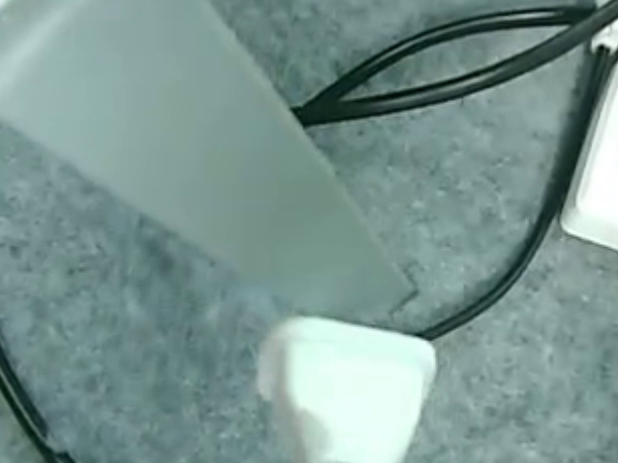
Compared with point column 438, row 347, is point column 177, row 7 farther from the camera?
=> no
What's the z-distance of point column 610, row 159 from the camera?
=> 8.9 in
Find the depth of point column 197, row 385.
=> 9.2 in
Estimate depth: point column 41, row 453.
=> 8.9 in
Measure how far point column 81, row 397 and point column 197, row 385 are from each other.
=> 1.1 in
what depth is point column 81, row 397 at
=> 9.2 in
